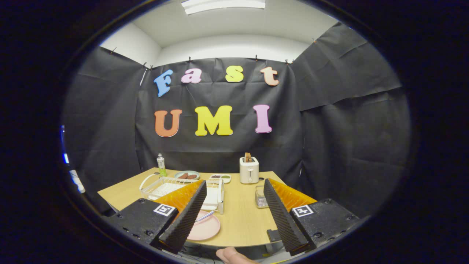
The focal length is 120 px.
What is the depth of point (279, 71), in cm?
107.9
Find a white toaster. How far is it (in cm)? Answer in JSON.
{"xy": [248, 167], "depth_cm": 71.6}
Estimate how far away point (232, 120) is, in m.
1.06
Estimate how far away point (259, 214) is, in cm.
36.7
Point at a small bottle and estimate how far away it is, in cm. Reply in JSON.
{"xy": [160, 158], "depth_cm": 73.2}
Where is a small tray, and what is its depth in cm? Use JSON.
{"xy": [225, 177], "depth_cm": 82.0}
